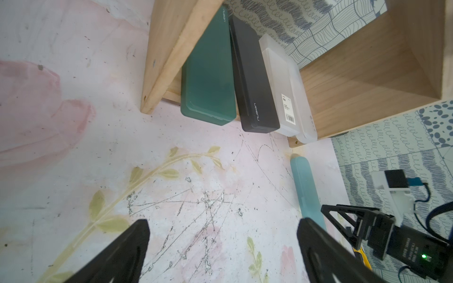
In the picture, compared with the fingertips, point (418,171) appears higher.
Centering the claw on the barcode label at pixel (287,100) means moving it 12.6 centimetres to the right and 0.7 centimetres up.
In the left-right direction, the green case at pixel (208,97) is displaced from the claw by 1.8 centimetres to the left.
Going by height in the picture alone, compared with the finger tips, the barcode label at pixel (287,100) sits higher.
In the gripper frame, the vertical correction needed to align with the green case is 4.2 centimetres up.
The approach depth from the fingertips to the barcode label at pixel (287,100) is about 24.9 centimetres.
